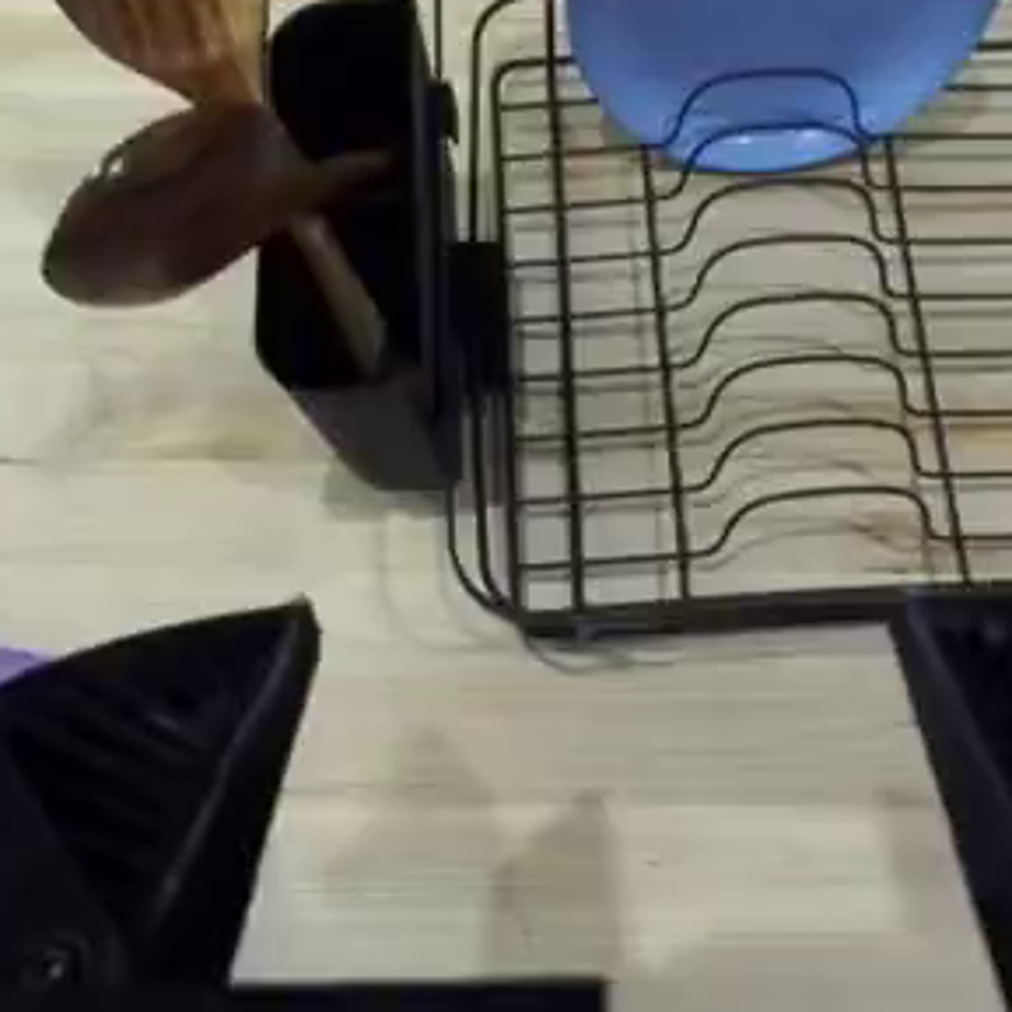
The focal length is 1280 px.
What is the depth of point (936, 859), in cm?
46.5
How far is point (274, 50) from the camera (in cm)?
45.0
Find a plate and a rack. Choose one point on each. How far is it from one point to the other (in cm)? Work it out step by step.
Plate: at (775, 8), depth: about 52.7 cm
Rack: at (996, 362), depth: about 54.0 cm
Difference in the image plane: about 17.3 cm
Depth difference = 54.0 - 52.7 = 1.3 cm
Straight-line distance = sqrt(difference in the image plane^2 + depth difference^2) = sqrt(17.3^2 + 1.3^2) = 17.3 cm
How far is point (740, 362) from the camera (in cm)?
53.7
